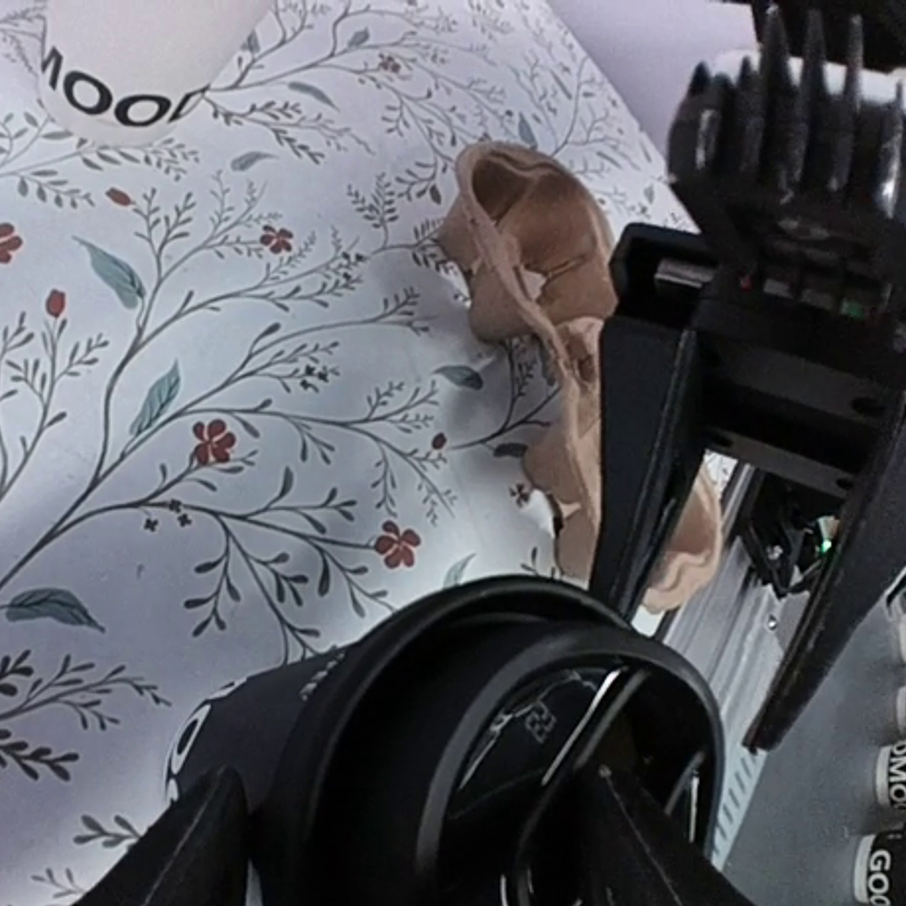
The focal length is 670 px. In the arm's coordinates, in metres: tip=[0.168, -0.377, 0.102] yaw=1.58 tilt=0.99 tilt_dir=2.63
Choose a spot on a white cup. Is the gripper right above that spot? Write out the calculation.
White cup: at (130, 60)
Where the gripper would land: (412, 803)
Offset right in the image ≈ -0.064 m
Offset up in the image ≈ 0.192 m
Image right, in the arm's axes = (cos(yaw), sin(yaw)) = (cos(1.58), sin(1.58)) = (-0.009, 1.000)
Image up, in the arm's axes = (-sin(yaw), cos(yaw)) = (-1.000, -0.009)
Move = offset right × image right + offset up × image up = -0.064 × (-0.009, 1.000) + 0.192 × (-1.000, -0.009) = (-0.191, -0.066) m
Goal = tip + move = (0.168, -0.377) + (-0.191, -0.066) = (-0.023, -0.443) m
Length of the move = √((-0.191)² + (-0.066)²) = 0.202 m
Lined up (within 0.02 m)? 0.202 ≥ 0.02, so no
